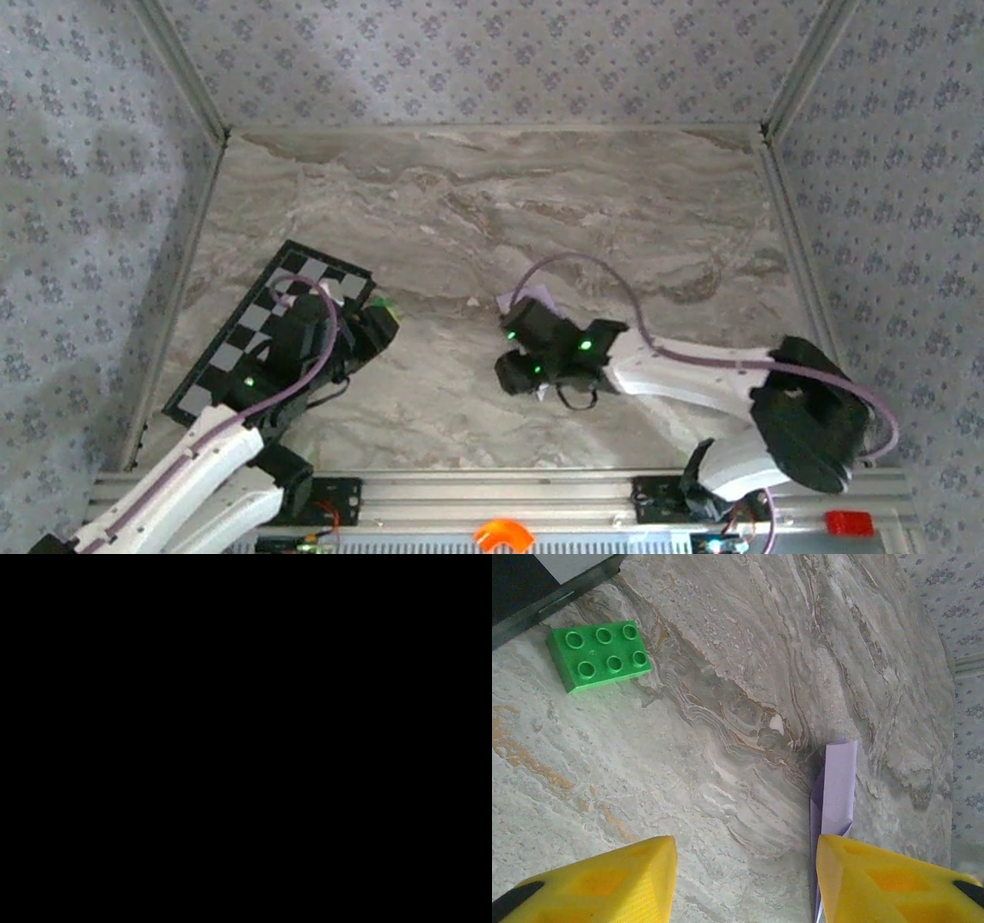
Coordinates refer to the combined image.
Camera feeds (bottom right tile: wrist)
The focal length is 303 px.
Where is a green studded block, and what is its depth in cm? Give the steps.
Position in the image: (600, 656)
Opposite edges: (554, 662), (642, 641)
Size in the image = √((642 - 554)² + (662 - 641)²) = 90 px
True size ≈ 5.0 cm
Depth = focal length × true size / size in the image = 303 × 5.0 / 90 = 16.8 cm
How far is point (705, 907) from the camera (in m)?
0.228
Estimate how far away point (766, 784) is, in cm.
28.0
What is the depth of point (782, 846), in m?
0.288
